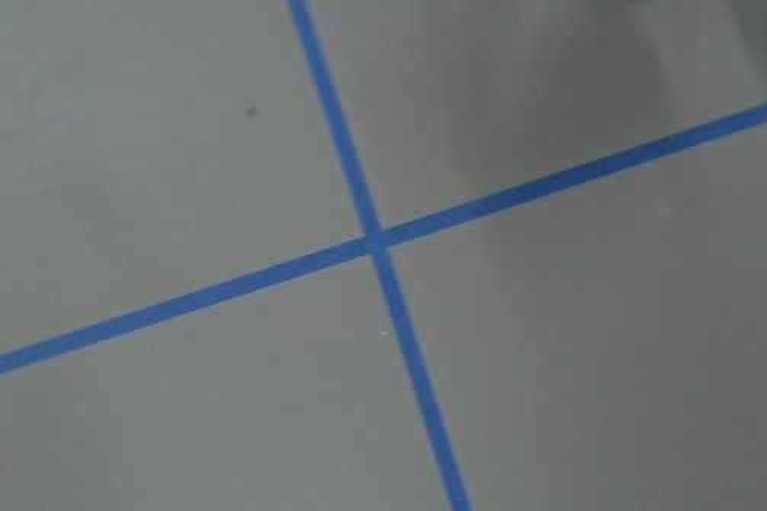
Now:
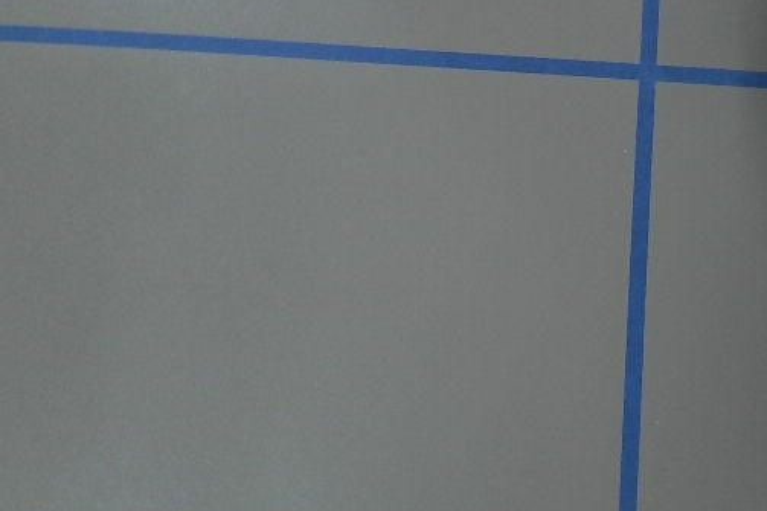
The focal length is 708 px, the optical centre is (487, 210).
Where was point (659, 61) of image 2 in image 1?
[383, 226]
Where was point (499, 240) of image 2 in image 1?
[292, 477]
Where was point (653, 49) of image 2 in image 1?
[372, 215]
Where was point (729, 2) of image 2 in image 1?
[430, 135]
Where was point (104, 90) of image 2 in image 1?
out of view
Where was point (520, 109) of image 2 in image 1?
[262, 332]
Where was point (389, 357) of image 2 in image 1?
out of view
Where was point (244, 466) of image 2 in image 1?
out of view
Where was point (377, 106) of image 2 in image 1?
[117, 387]
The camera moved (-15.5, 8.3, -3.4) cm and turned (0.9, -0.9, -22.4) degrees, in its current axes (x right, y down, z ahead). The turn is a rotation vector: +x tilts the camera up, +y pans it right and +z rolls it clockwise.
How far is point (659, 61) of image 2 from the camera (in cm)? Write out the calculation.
Same point in image 1: (383, 226)
Lens distortion: small
Without the rotation = (383, 226) rotated by (-0.9, 0.9, 22.4) degrees = (394, 198)
Disparity in x = 394 - 659 = -265 px
Pixels from centre = 394 - 487 = -93 px
Depth = (focal length * move right - pixels from centre * move ahead) / disparity = (708 * (-15.5) - (-93) * (-3.4)) / (-265) = (-10974 - 316.2) / (-265) = -11290.2 / (-265) = 42.6 cm
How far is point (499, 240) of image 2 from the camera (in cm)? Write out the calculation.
Same point in image 1: (292, 477)
Lens distortion: small
Without the rotation = (292, 477) rotated by (-0.9, 0.9, 22.4) degrees = (214, 395)
Disparity in x = 214 - 499 = -285 px
Pixels from centre = 214 - 487 = -273 px
Depth = (focal length * move right - pixels from centre * move ahead) / disparity = (708 * (-15.5) - (-273) * (-3.4)) / (-285) = (-10974 - 928.2) / (-285) = -11902.2 / (-285) = 41.8 cm
